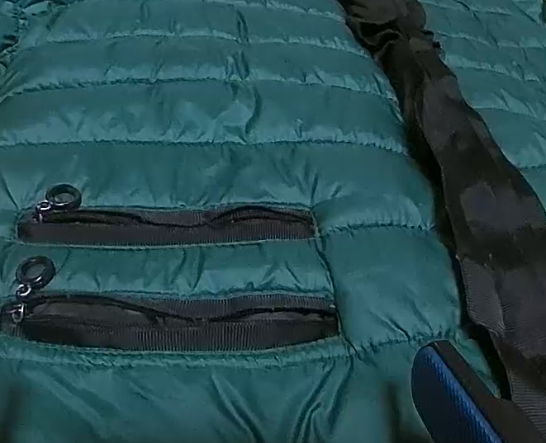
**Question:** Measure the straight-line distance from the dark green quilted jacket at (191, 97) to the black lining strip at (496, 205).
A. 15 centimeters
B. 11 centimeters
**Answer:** A

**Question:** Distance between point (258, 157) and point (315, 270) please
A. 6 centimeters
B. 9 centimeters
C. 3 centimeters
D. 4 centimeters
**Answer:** A

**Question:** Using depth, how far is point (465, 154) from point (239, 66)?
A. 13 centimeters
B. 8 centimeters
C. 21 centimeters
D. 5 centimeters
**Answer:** A

